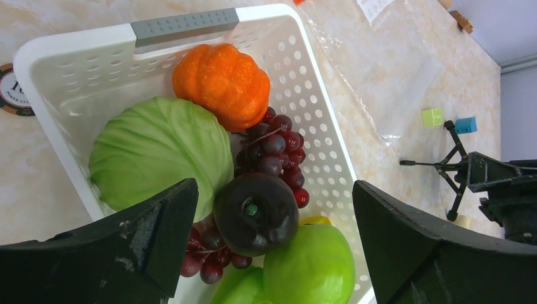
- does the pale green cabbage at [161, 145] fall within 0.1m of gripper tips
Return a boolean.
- True
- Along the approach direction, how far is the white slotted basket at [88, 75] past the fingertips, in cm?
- 8.0cm
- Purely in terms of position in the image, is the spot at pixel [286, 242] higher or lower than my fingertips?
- Lower
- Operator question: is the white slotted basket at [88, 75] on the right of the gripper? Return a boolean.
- False
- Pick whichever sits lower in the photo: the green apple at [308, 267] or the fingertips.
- The green apple at [308, 267]
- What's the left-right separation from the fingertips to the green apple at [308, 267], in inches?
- Right 1.1in
